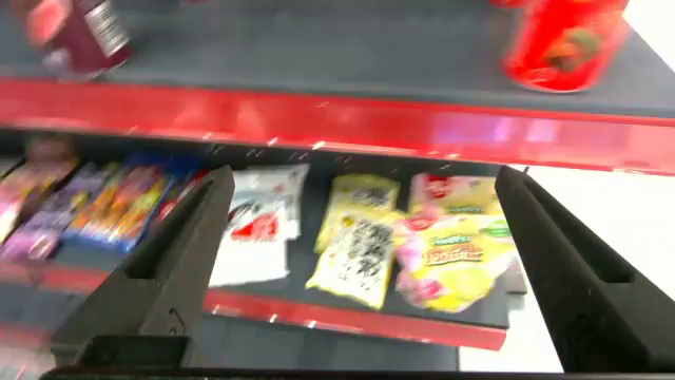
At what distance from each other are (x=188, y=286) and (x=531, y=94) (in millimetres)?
249

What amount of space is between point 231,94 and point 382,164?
501 mm

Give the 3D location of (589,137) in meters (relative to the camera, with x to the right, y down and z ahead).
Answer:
(0.171, -0.038, 0.239)

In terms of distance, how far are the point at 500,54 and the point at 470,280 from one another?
350 mm

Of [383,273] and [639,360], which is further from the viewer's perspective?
[383,273]

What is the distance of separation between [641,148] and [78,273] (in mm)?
842

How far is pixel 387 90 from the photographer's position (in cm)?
25.3

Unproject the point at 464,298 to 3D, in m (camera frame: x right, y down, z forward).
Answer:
(0.197, 0.167, 0.550)

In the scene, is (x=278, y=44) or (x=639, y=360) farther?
(x=278, y=44)

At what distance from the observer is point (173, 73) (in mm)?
286

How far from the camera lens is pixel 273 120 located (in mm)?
270

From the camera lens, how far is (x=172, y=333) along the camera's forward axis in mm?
80

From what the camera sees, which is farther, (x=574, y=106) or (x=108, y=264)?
(x=108, y=264)

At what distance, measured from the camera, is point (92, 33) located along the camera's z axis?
0.268 m

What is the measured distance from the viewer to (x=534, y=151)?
24.9 cm

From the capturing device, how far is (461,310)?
574 millimetres

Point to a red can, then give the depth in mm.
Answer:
(559, 42), 227 mm

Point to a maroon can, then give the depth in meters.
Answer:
(79, 37), 0.264 meters

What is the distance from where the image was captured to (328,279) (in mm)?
598
